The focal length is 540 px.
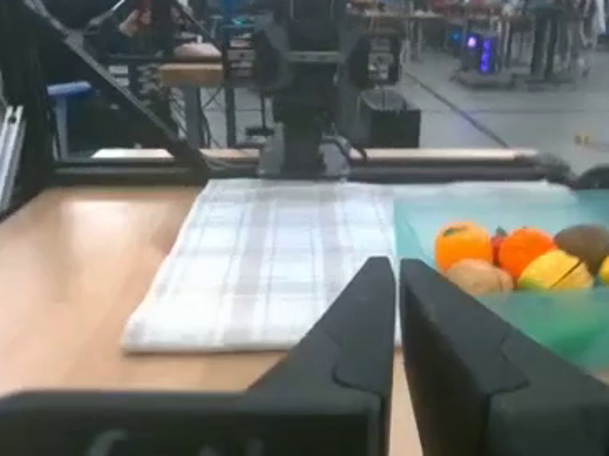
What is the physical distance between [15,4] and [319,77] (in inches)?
15.66

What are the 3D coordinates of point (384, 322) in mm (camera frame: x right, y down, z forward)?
(12, 14, 78)

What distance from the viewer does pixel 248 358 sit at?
0.40m

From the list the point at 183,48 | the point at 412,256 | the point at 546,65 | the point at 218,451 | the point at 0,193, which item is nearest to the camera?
the point at 218,451

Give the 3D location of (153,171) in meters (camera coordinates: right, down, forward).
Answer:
(-0.207, -0.079, 0.753)

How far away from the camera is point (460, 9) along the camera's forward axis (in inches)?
194.28

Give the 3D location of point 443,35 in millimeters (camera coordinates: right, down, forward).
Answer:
(1366, -1880, 5083)

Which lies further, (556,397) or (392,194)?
(392,194)

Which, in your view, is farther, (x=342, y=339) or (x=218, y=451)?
(x=342, y=339)

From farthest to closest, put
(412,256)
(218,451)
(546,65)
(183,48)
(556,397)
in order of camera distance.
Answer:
(546,65), (183,48), (412,256), (556,397), (218,451)

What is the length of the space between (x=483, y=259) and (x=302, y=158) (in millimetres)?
341

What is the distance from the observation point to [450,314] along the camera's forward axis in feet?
0.26

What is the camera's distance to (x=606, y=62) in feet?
15.91

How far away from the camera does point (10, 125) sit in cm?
70.2

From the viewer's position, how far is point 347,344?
71 mm

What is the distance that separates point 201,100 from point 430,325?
2.06m

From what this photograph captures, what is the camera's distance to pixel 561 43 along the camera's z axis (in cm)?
490.5

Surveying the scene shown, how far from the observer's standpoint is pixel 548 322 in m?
0.35

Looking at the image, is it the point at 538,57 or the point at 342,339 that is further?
the point at 538,57

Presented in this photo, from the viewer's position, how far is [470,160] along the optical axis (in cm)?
82.1

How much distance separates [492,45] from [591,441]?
5.62 meters

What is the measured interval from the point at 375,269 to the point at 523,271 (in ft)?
1.26

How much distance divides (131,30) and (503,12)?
13.205 feet
